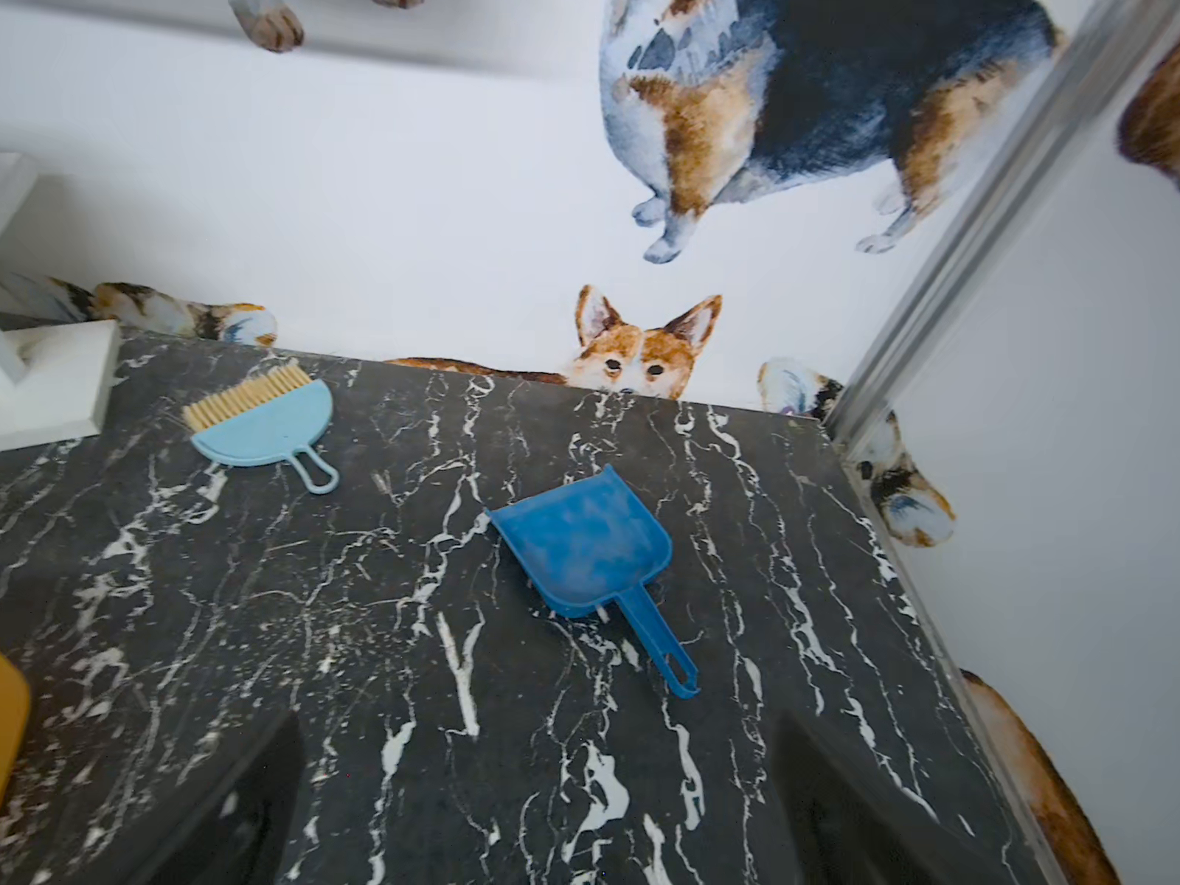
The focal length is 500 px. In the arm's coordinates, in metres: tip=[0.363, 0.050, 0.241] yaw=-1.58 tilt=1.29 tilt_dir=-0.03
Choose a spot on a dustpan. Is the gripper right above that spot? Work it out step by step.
Dustpan: pixel (585, 543)
Going straight down, the gripper lands: below the picture
Gap right in the picture ≈ 0.055 m
Gap up in the picture ≈ 0.208 m
Picture right, in the arm's axes = (cos(yaw), sin(yaw)) = (cos(-1.58), sin(-1.58)) = (-0.009, -1.000)
Picture up, in the arm's axes = (-sin(yaw), cos(yaw)) = (1.000, -0.009)
Move = gap right × picture right + gap up × picture up = 0.055 × (-0.009, -1.000) + 0.208 × (1.000, -0.009) = (0.208, -0.057) m
New position = tip + move = (0.363, 0.050) + (0.208, -0.057) = (0.571, -0.007) m
Distance to move = √(0.208² + (-0.057)²) = 0.216 m
Lined up (within 0.02 m)? 0.216 ≥ 0.02, so no
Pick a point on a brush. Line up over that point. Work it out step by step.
Brush: pixel (265, 430)
Going straight down, the gripper lands: below the picture
Gap right in the picture ≈ -0.233 m
Gap up in the picture ≈ 0.301 m
Picture right, in the arm's axes = (cos(yaw), sin(yaw)) = (cos(-1.58), sin(-1.58)) = (-0.009, -1.000)
Picture up, in the arm's axes = (-sin(yaw), cos(yaw)) = (1.000, -0.009)
Move = gap right × picture right + gap up × picture up = -0.233 × (-0.009, -1.000) + 0.301 × (1.000, -0.009) = (0.303, 0.230) m
New position = tip + move = (0.363, 0.050) + (0.303, 0.230) = (0.666, 0.280) m
Distance to move = √(0.303² + 0.230²) = 0.380 m
Lined up already (within 0.02 m)? 0.380 ≥ 0.02, so no
